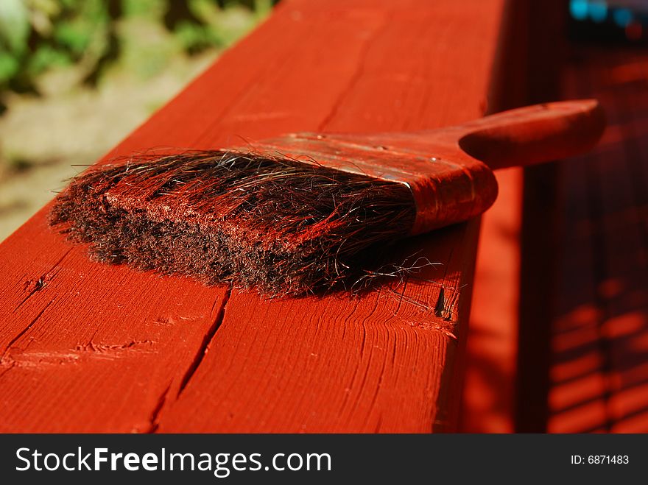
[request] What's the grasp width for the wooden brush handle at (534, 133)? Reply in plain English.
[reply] I'd say 24 mm.
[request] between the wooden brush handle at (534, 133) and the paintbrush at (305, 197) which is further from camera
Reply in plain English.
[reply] The wooden brush handle, by depth.
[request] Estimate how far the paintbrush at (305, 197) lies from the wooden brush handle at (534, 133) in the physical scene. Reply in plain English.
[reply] I get 137 mm.
